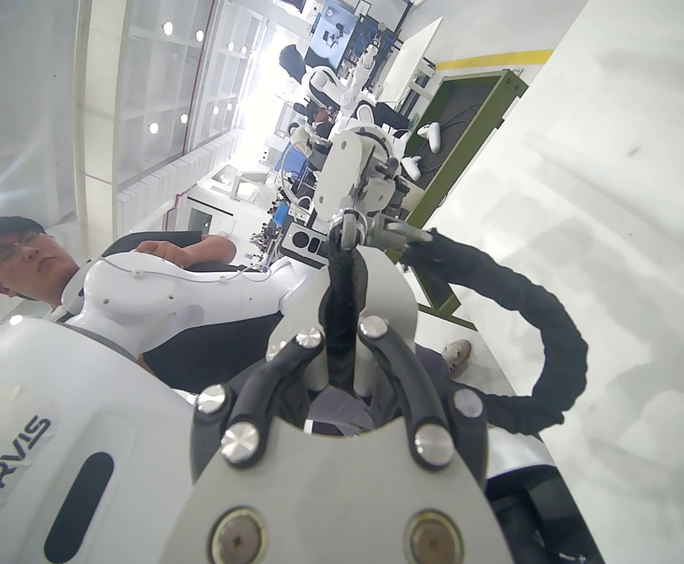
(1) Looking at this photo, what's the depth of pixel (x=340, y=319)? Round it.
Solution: 12 centimeters
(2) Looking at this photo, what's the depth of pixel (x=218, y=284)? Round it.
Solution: 41 centimeters
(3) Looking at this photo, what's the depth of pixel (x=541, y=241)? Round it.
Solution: 34 centimeters
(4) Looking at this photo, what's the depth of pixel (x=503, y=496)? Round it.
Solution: 69 centimeters
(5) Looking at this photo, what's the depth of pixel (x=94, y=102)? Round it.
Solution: 335 centimeters
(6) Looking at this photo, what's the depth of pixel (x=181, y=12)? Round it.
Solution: 399 centimeters
